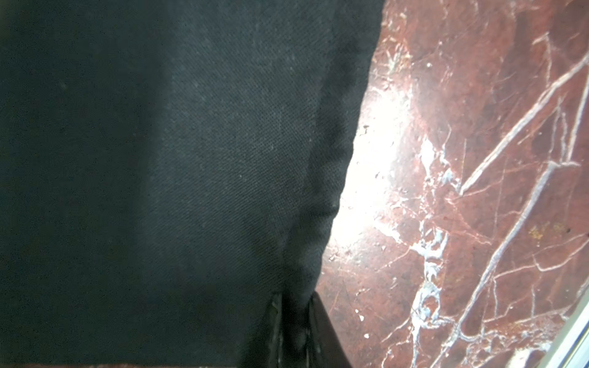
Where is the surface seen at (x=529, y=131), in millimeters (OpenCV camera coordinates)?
(132, -27, 116)

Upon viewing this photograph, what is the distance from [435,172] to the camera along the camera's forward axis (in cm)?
11.4

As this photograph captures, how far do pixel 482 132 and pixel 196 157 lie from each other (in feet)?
0.487

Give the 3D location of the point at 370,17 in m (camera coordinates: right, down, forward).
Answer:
(0.033, -0.067, 0.089)

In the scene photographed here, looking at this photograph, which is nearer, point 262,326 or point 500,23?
point 262,326

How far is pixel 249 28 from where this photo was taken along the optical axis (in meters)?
0.082

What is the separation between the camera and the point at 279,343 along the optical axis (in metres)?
0.073

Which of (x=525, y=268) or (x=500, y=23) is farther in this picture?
(x=525, y=268)

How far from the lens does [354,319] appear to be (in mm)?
132

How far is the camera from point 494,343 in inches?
6.12

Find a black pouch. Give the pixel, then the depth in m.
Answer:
(190, 159), 0.093 m

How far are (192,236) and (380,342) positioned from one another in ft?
0.454

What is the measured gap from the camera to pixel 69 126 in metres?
0.086

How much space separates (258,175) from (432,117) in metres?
0.093

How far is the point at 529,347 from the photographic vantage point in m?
0.162

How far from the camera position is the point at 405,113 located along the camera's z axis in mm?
104

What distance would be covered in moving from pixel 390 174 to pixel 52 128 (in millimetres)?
155

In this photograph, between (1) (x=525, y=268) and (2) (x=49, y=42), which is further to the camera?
(1) (x=525, y=268)
